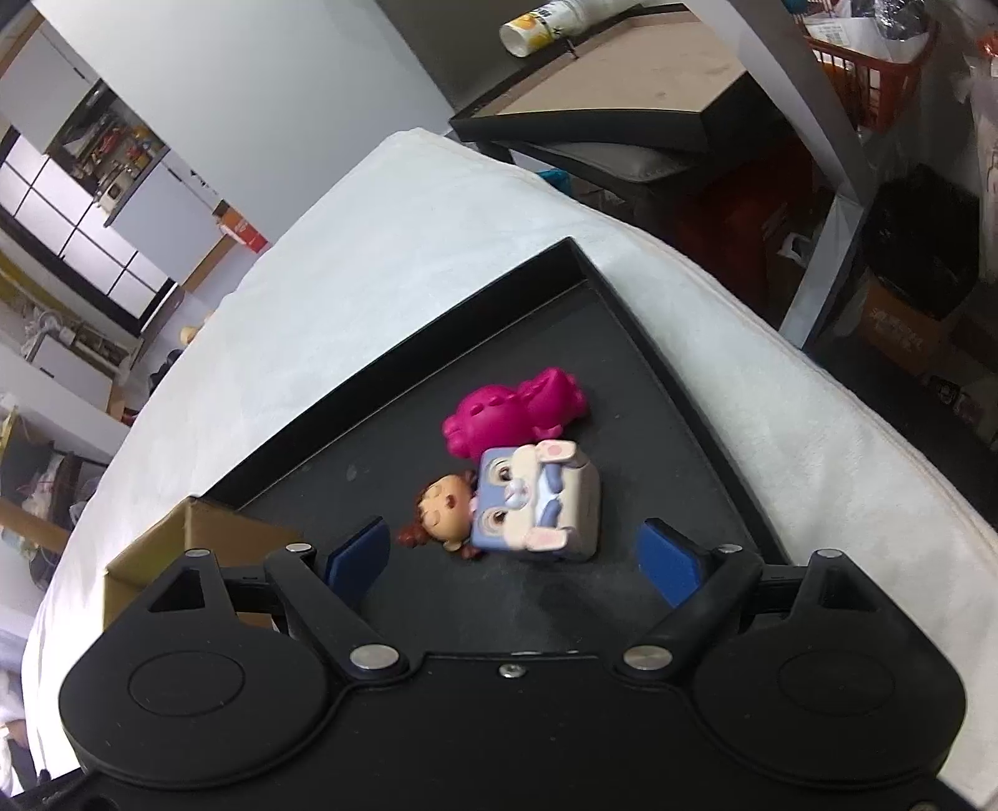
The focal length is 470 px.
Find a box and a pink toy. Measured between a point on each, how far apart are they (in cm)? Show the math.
Box: pixel (195, 524), depth: about 17.2 cm
Pink toy: pixel (493, 415), depth: about 19.4 cm
Offset across the image: about 14.6 cm
Depth offset = 19.4 - 17.2 = 2.2 cm
Straight-line distance = sqrt(offset across the image^2 + depth offset^2) = sqrt(14.6^2 + 2.2^2) = 14.8 cm
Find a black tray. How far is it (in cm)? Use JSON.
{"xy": [330, 471], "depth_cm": 27.5}
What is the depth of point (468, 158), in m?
0.402
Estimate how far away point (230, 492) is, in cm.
29.0
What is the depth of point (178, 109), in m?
0.867
